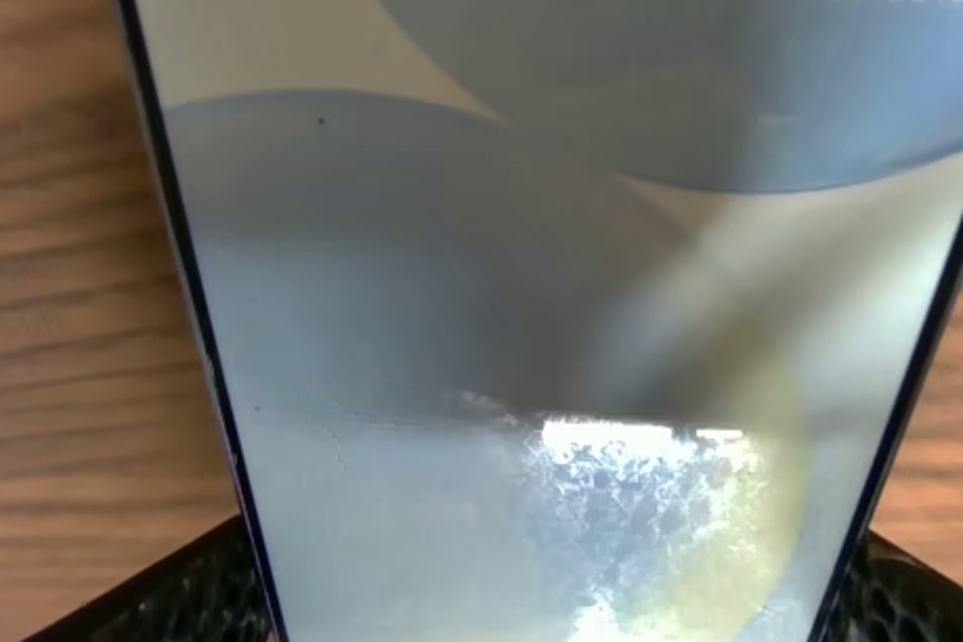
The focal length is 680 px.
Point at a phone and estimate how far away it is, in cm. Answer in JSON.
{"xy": [582, 175], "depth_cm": 6.0}
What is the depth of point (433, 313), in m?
0.067
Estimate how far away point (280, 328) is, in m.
0.069
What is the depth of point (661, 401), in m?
0.071
